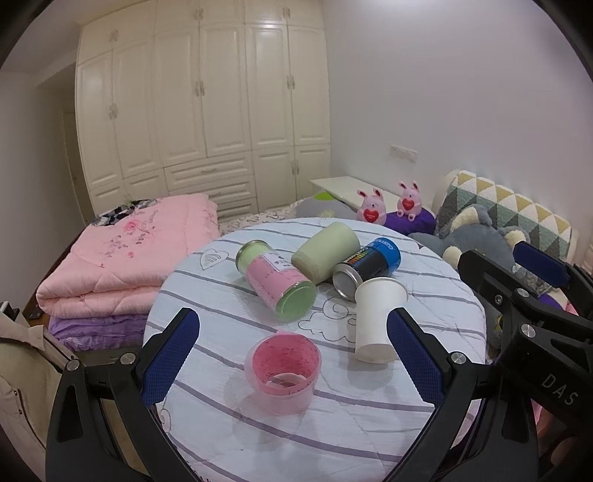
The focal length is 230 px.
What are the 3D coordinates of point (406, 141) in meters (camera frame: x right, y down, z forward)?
(0.734, -0.657, 1.226)

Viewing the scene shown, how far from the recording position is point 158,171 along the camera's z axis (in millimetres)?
1621

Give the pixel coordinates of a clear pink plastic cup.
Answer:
(282, 371)

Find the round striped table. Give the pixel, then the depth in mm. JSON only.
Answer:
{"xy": [334, 426], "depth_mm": 165}

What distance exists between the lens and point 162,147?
5.072ft

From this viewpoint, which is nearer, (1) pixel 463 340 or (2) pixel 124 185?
(1) pixel 463 340

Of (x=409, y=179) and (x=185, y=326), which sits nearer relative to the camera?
(x=185, y=326)

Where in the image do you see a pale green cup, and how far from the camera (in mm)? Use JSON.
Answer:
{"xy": [326, 250], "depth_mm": 350}

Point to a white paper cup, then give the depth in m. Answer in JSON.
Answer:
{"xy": [376, 319], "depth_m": 0.224}

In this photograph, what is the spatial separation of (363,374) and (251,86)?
2.052 m

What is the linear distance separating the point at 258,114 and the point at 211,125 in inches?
16.54

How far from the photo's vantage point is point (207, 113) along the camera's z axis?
1562 mm

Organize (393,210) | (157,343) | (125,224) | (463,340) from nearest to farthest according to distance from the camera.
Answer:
(157,343) → (463,340) → (125,224) → (393,210)

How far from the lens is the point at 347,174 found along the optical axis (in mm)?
1974

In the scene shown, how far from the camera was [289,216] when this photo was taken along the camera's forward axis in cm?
151.6

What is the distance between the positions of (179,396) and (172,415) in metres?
0.027

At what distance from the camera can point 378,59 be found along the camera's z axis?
1128 mm

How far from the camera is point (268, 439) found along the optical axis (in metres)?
0.155

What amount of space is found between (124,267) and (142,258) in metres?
0.086

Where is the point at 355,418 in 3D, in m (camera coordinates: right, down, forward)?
(0.063, 0.171, 0.171)

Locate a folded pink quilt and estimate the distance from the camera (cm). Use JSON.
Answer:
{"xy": [126, 260], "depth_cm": 72.8}

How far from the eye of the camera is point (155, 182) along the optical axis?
1649 millimetres
